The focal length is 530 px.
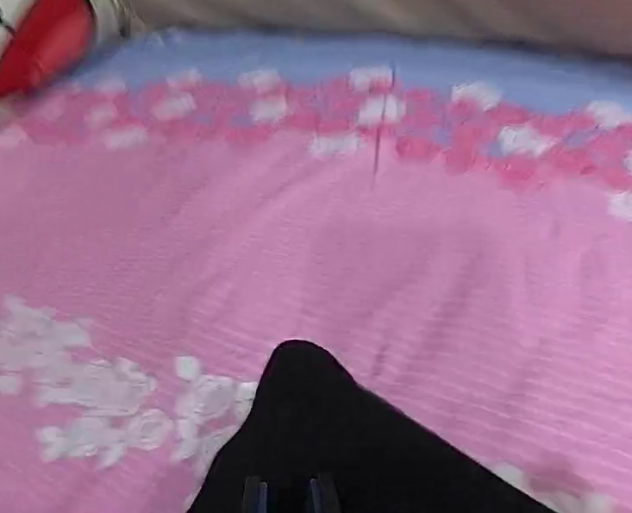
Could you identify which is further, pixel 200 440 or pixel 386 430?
pixel 200 440

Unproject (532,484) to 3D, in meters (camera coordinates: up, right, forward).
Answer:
(-0.076, 0.078, 0.163)

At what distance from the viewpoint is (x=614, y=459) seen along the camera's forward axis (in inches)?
6.46

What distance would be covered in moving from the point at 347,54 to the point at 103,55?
0.36 meters

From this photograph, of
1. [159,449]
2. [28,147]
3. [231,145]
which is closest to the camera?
[159,449]

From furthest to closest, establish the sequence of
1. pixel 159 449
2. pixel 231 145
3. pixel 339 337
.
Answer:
1. pixel 231 145
2. pixel 339 337
3. pixel 159 449

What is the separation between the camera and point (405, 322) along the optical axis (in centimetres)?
22.9

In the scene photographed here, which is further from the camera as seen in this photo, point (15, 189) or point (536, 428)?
point (15, 189)

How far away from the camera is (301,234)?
28.9 centimetres

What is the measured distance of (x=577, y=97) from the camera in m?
0.37

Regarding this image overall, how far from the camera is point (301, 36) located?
21.32 inches

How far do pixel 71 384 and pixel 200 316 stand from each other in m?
0.07

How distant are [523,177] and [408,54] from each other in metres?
0.21

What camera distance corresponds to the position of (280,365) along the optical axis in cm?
20.8

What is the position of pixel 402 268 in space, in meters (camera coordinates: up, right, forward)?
(-0.005, 0.042, 0.256)

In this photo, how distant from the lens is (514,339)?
0.702ft

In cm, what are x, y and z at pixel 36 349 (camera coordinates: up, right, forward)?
(-4.6, -15.2, 25.8)

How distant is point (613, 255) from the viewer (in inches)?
9.59

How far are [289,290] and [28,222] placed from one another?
23.5cm

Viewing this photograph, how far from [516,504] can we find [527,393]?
52mm

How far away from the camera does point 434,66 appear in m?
0.43

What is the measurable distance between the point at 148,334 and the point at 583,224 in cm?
23.4
